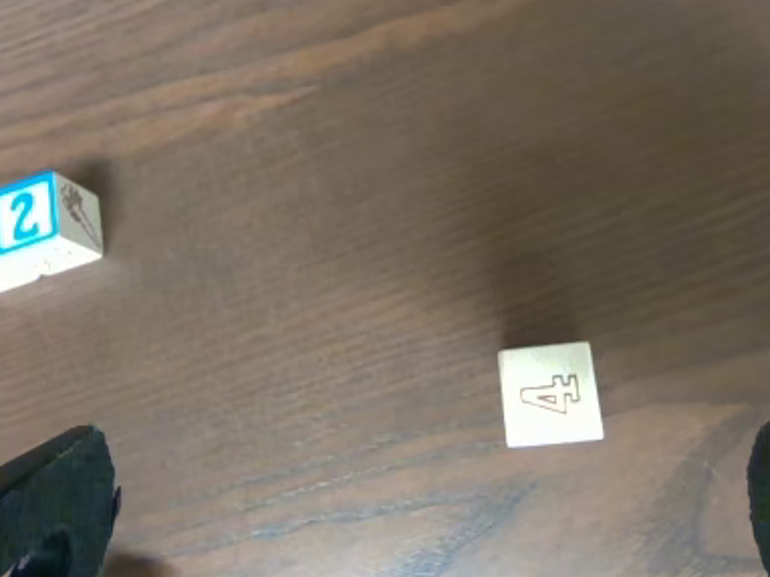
**Trimming the picture strip by strip from its top, does the block @ 545,372 survive longer than the cube @ 17,233?**
yes

**Which way should the gripper drift, left or right, to bump into the block @ 545,372?**
right

**Which arrow key, right or left, moves a cursor on this image from the cube @ 17,233 toward the block @ 545,372?**
right

